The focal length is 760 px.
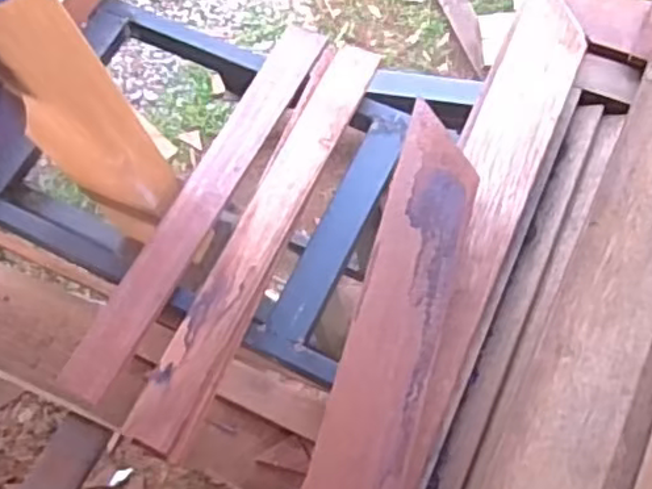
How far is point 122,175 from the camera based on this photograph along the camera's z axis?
0.969m

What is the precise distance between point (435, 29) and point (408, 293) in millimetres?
2027

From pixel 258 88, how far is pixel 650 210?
2.269 ft

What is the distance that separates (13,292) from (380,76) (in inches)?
36.50

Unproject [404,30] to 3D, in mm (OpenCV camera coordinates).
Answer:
(256, -698, 2434)

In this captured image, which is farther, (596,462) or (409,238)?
(409,238)

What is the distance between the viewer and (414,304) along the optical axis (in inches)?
21.94

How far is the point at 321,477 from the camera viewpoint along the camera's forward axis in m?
0.529

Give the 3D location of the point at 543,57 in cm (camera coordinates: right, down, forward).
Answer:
(19.4, -16.7, 66.0)

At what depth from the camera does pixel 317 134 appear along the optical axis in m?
1.068

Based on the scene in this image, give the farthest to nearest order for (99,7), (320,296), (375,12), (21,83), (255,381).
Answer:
(375,12) > (255,381) > (99,7) > (320,296) > (21,83)

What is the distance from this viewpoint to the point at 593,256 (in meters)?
0.548

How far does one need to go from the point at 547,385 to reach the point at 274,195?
587mm

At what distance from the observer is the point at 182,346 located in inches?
38.34

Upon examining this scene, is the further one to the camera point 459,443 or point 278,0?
point 278,0

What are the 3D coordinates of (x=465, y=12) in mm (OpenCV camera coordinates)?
(455, -753, 2407)

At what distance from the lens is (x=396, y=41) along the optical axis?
2424mm

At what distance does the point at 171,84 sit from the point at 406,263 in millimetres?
2038

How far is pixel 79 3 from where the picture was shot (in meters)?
1.158

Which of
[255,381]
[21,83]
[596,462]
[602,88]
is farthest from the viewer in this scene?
[255,381]

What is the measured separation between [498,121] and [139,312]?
0.561 metres

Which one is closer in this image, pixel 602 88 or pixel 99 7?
pixel 602 88

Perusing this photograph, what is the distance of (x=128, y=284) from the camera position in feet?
3.365
